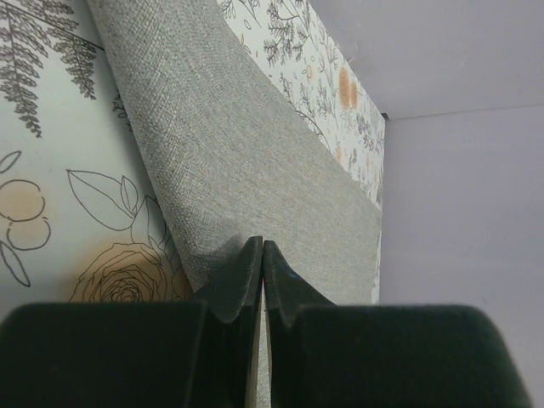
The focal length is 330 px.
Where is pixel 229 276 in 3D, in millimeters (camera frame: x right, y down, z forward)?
(-11, 21, 99)

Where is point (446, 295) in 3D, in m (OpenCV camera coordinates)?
(0.298, 0.145, 0.543)

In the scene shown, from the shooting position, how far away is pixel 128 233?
10.6cm

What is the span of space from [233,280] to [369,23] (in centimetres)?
29.7

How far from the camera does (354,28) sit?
311 mm

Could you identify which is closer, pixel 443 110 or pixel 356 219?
pixel 356 219

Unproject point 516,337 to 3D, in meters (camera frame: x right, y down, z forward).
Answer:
(0.381, 0.198, 0.500)

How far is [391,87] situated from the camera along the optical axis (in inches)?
17.80

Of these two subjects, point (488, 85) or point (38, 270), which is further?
point (488, 85)

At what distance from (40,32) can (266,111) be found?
0.369 feet

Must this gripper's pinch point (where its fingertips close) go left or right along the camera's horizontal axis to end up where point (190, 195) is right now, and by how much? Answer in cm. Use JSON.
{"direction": "left", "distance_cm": 2.5}

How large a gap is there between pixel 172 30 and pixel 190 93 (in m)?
0.020

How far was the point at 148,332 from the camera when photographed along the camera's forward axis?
3.1 centimetres

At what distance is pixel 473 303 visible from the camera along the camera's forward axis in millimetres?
526

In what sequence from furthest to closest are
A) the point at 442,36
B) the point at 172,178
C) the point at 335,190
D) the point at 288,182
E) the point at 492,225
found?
the point at 492,225
the point at 442,36
the point at 335,190
the point at 288,182
the point at 172,178

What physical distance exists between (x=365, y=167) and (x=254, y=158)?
0.947ft

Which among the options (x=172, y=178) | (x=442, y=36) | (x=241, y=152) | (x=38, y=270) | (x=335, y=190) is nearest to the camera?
(x=38, y=270)

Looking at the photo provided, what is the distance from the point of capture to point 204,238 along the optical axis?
128 mm

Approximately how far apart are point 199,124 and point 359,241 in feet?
0.981

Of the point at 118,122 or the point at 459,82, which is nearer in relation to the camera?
the point at 118,122

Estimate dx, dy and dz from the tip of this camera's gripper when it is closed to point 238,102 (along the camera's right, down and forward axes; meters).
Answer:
(-0.011, -0.065, 0.001)

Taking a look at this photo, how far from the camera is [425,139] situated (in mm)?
571

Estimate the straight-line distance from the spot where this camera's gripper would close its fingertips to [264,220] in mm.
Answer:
30

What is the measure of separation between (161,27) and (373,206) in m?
0.402

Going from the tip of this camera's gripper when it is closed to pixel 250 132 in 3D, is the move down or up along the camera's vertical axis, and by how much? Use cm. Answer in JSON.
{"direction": "up", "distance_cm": 5.4}

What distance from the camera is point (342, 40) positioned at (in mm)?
330

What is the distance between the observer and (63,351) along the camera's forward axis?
30 millimetres
